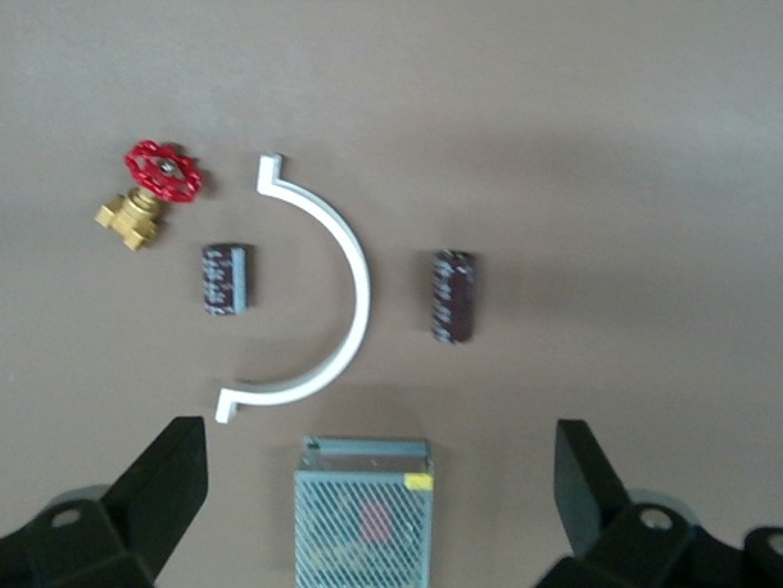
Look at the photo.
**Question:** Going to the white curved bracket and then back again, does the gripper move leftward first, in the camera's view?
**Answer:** yes

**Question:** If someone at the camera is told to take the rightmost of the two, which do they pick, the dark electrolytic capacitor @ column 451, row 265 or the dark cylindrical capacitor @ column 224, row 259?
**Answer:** the dark electrolytic capacitor

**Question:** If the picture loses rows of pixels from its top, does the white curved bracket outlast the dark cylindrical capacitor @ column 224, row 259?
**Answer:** yes

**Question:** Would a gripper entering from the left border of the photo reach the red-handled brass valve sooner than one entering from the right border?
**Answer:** yes

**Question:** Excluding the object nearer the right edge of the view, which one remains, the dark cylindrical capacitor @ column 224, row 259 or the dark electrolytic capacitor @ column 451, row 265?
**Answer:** the dark cylindrical capacitor

